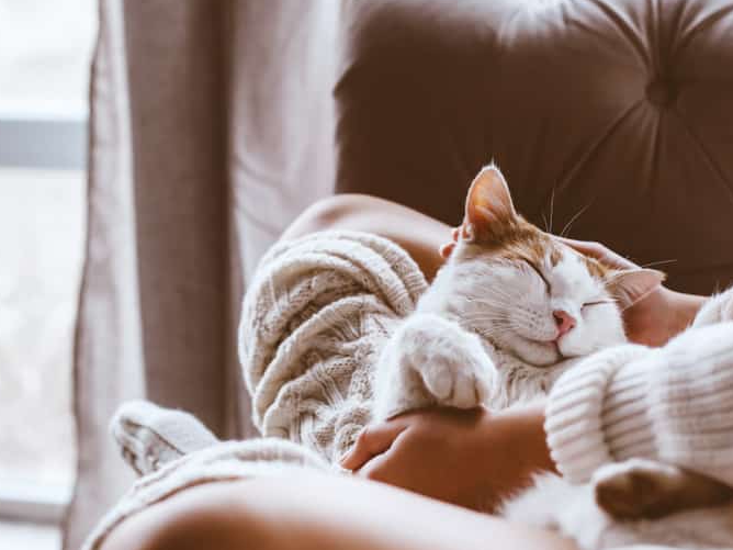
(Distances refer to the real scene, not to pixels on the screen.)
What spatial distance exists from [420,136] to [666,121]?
24cm

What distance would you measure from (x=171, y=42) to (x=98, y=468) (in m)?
0.63

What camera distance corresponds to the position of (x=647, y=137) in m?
0.98

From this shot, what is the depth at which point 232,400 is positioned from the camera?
58.5 inches

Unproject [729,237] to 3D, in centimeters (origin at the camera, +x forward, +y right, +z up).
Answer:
(94, 33, 3)

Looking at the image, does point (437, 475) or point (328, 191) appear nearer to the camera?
point (437, 475)

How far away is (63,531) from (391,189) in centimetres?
81

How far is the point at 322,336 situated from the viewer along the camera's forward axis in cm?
91

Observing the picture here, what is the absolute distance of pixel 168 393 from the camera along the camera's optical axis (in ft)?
4.91

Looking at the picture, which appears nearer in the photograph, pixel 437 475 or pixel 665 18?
pixel 437 475

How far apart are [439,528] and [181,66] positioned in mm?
988

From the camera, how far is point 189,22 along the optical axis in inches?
54.7

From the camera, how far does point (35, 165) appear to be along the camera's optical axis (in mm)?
1692

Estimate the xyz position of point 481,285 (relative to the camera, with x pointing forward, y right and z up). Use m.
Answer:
(0.84, 0.09, -0.01)

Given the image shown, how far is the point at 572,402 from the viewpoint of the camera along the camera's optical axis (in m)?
0.62

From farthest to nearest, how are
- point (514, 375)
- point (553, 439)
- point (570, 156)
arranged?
point (570, 156) → point (514, 375) → point (553, 439)

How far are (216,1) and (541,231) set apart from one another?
0.71m

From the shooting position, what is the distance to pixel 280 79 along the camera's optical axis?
4.50 feet

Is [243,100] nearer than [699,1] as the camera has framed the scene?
No

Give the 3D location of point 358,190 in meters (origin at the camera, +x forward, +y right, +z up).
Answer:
(1.07, -0.01, 0.09)

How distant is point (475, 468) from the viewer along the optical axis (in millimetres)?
713

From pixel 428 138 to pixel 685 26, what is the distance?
270mm

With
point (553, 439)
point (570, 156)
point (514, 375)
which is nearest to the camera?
point (553, 439)
